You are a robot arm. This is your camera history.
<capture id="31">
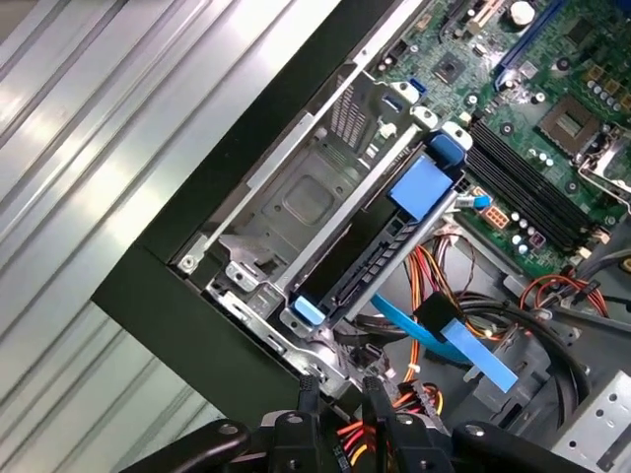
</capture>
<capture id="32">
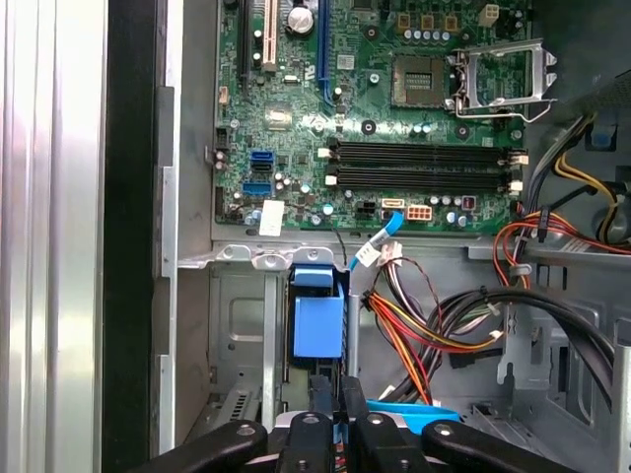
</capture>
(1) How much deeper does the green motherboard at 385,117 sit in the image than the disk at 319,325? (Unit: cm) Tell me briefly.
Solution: 14.0 cm farther.
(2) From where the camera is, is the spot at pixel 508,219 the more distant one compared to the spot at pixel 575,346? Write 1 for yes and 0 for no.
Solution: 1
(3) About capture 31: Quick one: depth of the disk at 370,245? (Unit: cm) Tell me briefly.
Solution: The camera is 19.9 cm from the disk at 370,245.
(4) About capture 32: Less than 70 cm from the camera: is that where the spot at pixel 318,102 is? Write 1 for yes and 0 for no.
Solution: 1
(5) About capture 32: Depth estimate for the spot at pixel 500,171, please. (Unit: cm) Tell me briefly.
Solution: Approximately 30.9 cm.
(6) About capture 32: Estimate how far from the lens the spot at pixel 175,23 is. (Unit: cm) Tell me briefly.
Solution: Maybe 15.7 cm.
